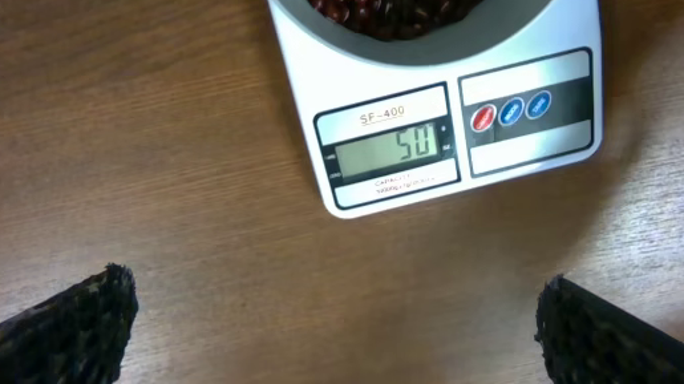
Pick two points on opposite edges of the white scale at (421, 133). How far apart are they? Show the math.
Real size ≈ 15.3 cm
Edge pixels: (298, 114), (600, 58)
Apparent size = √((600 - 298)² + (114 - 58)²) = 307 px
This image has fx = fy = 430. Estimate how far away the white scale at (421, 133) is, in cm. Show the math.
Distance = focal length × real size / apparent size = 430 × 15.3 / 307 = 21.4 cm
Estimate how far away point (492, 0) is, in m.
0.180
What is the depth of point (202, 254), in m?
0.251
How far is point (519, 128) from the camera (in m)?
0.223
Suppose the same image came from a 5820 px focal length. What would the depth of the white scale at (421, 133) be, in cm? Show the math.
Distance = focal length × real size / apparent size = 5820 × 15.3 / 307 = 290.1 cm
